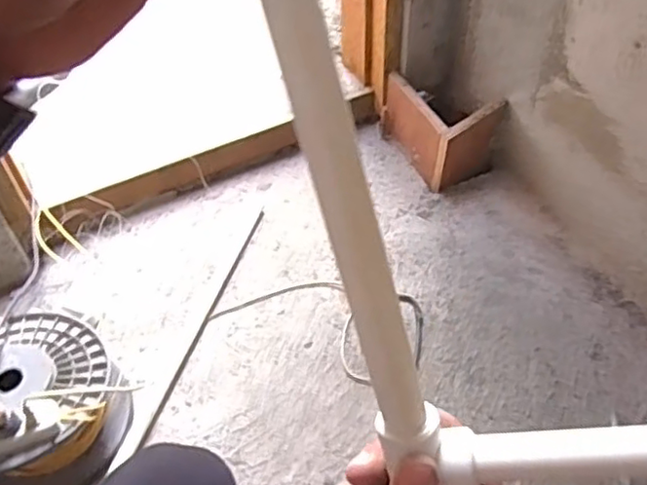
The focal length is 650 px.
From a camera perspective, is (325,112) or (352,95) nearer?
(325,112)

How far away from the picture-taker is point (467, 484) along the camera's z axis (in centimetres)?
28.6

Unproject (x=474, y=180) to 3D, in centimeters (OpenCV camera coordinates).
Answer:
(32.2, -13.3, 136.6)

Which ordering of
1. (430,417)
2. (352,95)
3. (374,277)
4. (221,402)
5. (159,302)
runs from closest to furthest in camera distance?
(374,277) < (430,417) < (221,402) < (159,302) < (352,95)

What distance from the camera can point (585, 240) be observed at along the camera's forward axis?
4.018 feet

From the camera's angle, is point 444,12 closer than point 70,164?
Yes

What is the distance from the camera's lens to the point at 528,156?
4.270 ft

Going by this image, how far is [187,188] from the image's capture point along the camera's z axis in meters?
1.343

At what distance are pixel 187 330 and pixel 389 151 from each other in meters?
0.620

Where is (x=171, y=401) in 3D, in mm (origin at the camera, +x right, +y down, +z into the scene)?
(-239, 251, 1038)

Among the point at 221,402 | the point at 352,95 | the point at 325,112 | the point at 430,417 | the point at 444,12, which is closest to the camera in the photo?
the point at 325,112

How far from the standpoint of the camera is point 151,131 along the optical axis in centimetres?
167.5

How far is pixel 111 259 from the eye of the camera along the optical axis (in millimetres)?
1241

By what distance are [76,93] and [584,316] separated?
1206 mm

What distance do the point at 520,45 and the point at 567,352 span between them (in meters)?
0.581

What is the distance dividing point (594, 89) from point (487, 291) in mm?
395

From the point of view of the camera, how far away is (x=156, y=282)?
120.5 centimetres

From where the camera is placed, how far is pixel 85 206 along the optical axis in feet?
4.132

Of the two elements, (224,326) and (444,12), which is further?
(444,12)

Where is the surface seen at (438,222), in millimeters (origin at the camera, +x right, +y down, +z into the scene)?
(233, -40, 1294)

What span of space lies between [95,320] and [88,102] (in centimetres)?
64.6

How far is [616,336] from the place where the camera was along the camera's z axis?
43.10 inches

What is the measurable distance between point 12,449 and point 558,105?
1.024 meters
